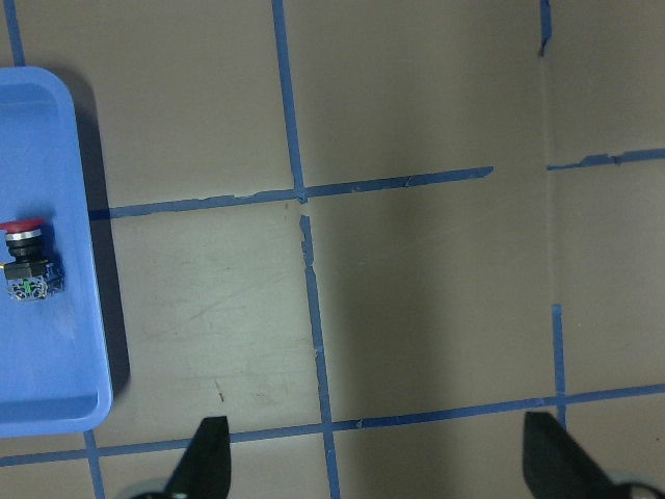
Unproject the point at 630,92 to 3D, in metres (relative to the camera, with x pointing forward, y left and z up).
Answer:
(0.421, -0.258, 0.140)

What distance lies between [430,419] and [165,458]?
10.51 inches

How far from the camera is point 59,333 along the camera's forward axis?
1.516 feet

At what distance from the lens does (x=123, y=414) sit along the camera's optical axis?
0.475 metres

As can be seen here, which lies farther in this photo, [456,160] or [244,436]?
[244,436]

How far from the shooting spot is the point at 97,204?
17.44 inches

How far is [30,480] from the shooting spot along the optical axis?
1.609 feet

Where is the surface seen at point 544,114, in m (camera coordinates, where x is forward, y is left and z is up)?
(0.425, -0.185, 0.121)

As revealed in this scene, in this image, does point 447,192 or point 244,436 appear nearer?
point 447,192

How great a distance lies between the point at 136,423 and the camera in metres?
0.476

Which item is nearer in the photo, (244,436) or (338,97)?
(338,97)

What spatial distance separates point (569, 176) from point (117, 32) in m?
0.419

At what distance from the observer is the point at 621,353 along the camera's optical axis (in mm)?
458

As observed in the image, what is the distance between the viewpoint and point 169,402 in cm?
47.2

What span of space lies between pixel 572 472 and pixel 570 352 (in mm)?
396

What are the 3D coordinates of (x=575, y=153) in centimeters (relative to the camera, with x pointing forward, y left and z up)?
(43.0, -21.4, 8.8)

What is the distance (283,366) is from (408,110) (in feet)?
0.870

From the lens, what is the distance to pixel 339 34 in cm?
41.7

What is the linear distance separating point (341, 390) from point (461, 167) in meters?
0.239

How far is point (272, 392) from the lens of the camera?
0.470m

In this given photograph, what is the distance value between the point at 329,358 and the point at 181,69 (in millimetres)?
296
